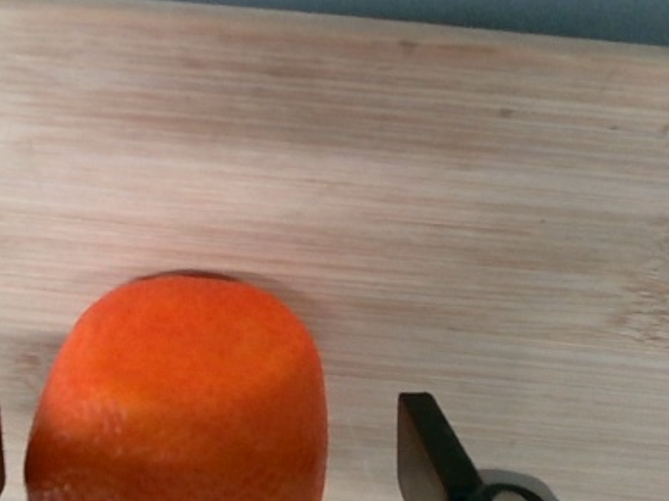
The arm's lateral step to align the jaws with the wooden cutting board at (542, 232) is 81 mm to the right.
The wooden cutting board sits 160 mm from the camera.
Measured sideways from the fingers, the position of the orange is 3 mm to the left.
